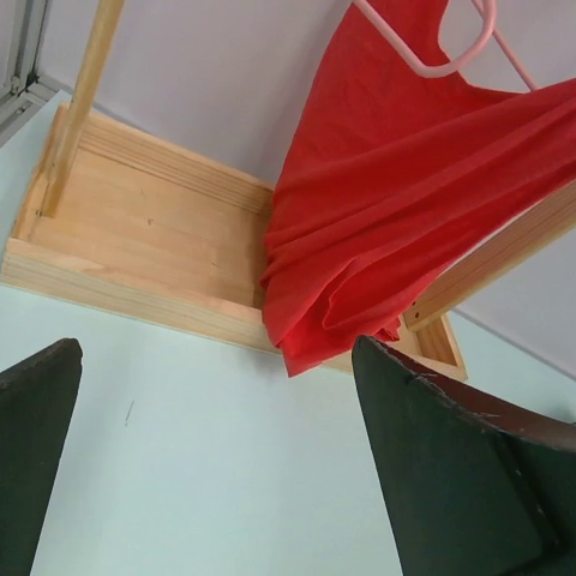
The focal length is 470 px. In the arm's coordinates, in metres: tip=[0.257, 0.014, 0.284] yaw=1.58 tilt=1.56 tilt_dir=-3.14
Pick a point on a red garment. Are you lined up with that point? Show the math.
Red garment: pixel (407, 167)
Where the gripper would land if it went straight down: (55, 526)
Error right in the picture ~ 0.196 m
Error up in the picture ~ 0.249 m
Picture right, in the arm's axes = (cos(yaw), sin(yaw)) = (cos(1.58), sin(1.58)) = (-0.009, 1.000)
Picture up, in the arm's axes = (-sin(yaw), cos(yaw)) = (-1.000, -0.009)
Move = error right * picture right + error up * picture up = 0.196 * (-0.009, 1.000) + 0.249 * (-1.000, -0.009) = (-0.251, 0.194) m
Goal = tip + move = (0.257, 0.014) + (-0.251, 0.194) = (0.006, 0.208) m
Length of the move = sqrt((-0.251)**2 + 0.194**2) = 0.317 m
Lined up (within 0.02 m)? 0.317 >= 0.02, so no
